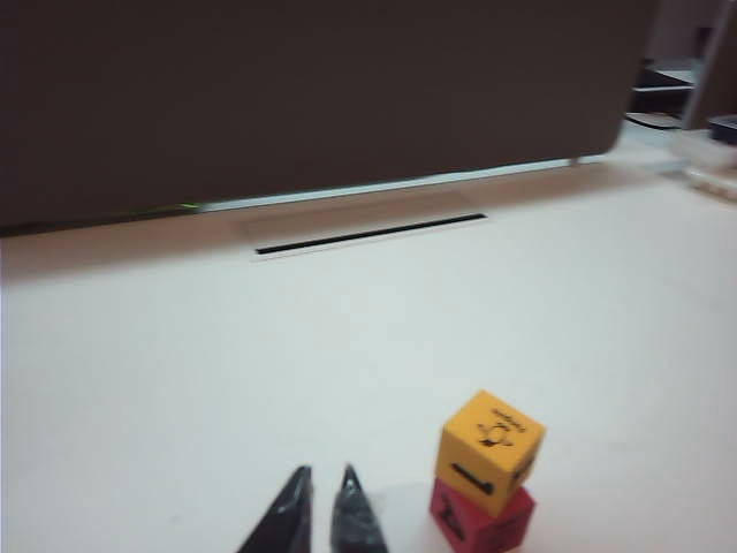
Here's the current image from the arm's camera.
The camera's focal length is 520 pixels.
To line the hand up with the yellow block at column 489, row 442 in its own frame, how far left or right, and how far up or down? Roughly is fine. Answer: 3in to the right, then 7in down.
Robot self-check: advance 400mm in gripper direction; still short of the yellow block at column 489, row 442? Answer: No.
